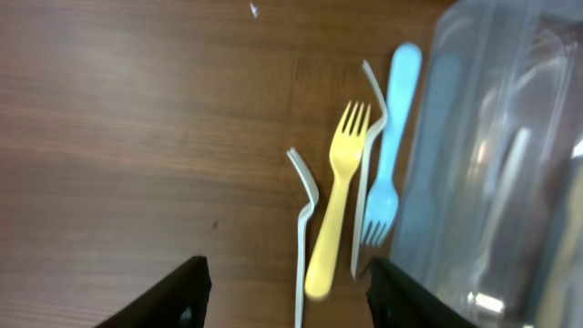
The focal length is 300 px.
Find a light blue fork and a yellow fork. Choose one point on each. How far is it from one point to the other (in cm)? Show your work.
Light blue fork: at (407, 58), depth ≈ 21.8 cm
Yellow fork: at (347, 146), depth ≈ 22.6 cm
Offset in the image plane ≈ 7.7 cm
Depth offset = 22.6 - 21.8 = 0.8 cm
Distance = √(offset in the image plane² + depth offset²) = √(7.7² + 0.8²) = 7.7 cm
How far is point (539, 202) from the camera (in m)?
0.248
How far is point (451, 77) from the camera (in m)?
0.228
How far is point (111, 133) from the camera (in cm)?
22.0
